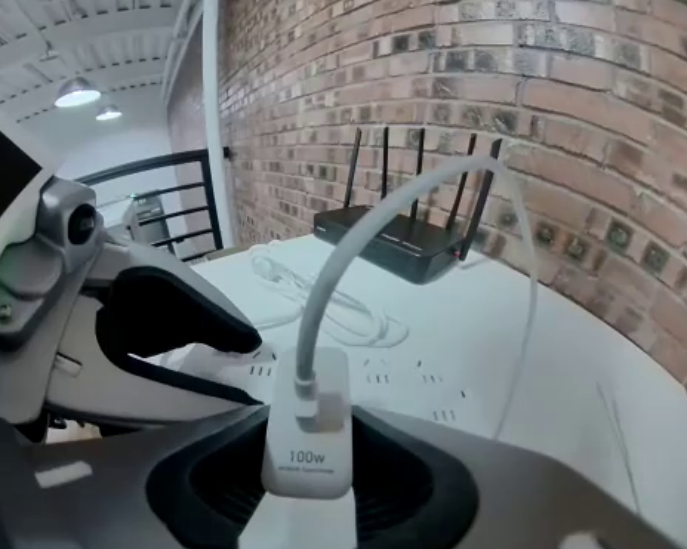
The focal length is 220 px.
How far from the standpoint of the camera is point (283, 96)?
77.6 centimetres

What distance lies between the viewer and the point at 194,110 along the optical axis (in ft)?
5.623

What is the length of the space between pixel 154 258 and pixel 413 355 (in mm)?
223

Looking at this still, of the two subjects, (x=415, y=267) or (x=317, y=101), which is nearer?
(x=415, y=267)

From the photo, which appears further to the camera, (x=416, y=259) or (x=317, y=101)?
(x=317, y=101)

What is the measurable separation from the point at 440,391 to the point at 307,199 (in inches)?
32.99

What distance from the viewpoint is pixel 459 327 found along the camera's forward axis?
24.7cm

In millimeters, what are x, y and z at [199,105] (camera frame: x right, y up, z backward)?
(-1284, 1627, -1596)

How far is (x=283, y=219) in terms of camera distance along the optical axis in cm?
106.1

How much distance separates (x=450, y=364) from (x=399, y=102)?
581mm

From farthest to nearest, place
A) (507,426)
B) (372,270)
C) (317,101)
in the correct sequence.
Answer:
1. (317,101)
2. (372,270)
3. (507,426)

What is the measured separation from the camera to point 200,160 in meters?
1.246

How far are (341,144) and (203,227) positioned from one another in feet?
4.581

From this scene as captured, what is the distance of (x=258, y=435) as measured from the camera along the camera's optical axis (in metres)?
0.073

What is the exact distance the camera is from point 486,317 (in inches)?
10.54

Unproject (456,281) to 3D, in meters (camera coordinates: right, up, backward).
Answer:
(0.181, -0.009, -0.343)

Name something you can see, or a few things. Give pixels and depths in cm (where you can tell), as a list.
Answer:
- white charger (308, 449): 7.0 cm
- strip (431, 372): 18.8 cm
- brick wall (557, 61)

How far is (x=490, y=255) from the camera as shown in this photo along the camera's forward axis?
1.455ft
